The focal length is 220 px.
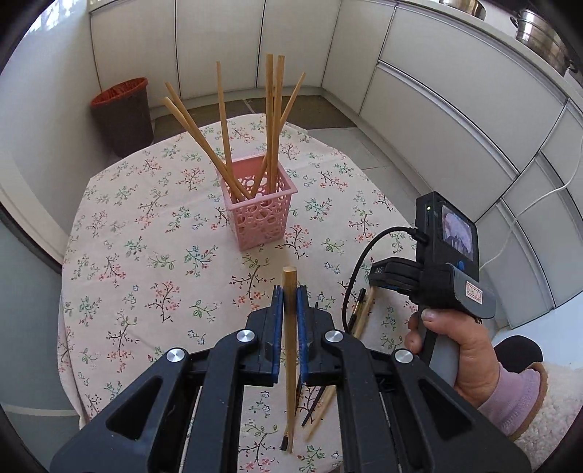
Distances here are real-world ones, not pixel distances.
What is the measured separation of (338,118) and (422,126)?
0.517 meters

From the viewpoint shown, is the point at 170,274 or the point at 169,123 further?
the point at 169,123

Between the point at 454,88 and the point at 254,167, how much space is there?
742 millimetres

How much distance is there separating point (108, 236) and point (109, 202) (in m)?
0.081

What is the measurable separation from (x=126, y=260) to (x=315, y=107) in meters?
1.192

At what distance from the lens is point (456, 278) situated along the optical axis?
122mm

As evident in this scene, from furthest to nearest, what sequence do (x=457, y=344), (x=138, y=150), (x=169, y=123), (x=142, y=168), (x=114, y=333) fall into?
(x=169, y=123) → (x=138, y=150) → (x=142, y=168) → (x=114, y=333) → (x=457, y=344)

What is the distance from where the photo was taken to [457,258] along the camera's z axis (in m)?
0.159

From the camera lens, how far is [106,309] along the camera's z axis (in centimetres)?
22.4

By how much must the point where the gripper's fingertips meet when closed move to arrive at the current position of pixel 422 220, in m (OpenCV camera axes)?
(0.126, -0.051, 0.059)

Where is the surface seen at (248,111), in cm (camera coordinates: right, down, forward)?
(-21.8, -63.8, 99.6)

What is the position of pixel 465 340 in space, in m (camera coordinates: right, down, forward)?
(0.136, 0.081, 0.122)

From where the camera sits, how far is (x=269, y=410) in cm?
20.1

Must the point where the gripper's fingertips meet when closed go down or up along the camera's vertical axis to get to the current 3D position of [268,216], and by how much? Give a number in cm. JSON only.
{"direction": "up", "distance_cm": 5.9}

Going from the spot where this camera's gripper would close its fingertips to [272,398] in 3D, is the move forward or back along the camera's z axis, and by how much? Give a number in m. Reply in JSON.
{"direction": "forward", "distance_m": 0.079}

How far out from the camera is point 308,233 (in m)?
0.336

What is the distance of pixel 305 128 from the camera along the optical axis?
96.9cm

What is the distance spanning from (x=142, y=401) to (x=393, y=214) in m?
0.424

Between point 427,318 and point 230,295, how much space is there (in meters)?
0.224

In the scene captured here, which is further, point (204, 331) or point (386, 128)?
point (386, 128)

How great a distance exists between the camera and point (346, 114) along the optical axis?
108.9 centimetres

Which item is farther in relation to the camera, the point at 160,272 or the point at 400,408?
the point at 160,272

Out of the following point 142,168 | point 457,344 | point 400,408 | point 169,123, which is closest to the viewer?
point 400,408

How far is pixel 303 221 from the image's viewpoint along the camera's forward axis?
34.7cm

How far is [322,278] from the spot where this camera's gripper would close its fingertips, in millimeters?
176

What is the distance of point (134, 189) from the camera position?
335 millimetres

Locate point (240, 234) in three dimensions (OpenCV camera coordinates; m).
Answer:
(-0.062, -0.004, 0.270)
